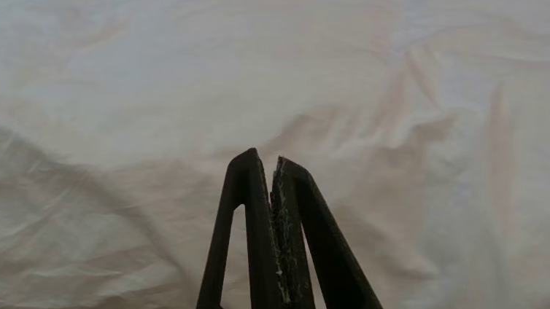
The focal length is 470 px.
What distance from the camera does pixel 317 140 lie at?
36.8 centimetres

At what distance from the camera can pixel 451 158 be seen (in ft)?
1.232

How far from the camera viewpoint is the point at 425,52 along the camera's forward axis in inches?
17.16

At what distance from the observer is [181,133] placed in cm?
36.2

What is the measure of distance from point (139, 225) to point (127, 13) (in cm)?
23.9

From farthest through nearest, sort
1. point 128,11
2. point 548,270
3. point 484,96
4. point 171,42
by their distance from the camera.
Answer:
point 128,11 > point 171,42 > point 484,96 > point 548,270

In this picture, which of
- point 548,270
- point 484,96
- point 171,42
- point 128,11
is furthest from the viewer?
point 128,11

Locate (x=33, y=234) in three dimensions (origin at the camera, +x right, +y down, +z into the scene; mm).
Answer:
(-197, 64, 364)

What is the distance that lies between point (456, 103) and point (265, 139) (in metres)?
0.157

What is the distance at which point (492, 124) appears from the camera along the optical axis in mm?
385

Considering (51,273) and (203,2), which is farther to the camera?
(203,2)

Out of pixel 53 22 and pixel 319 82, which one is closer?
pixel 319 82

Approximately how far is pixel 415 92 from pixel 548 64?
0.434 ft

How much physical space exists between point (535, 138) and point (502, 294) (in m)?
0.122

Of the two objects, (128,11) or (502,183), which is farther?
(128,11)

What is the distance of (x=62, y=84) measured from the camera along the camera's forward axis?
39.3 centimetres

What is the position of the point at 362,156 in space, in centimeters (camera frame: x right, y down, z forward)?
(6.5, 0.2, 36.8)

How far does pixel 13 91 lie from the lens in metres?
0.382

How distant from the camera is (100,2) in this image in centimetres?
49.5

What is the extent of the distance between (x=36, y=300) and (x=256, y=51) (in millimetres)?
287

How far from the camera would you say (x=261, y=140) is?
14.14 inches

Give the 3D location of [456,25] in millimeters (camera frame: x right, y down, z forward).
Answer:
(171, -123, 477)

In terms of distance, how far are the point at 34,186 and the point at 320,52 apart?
26.6cm
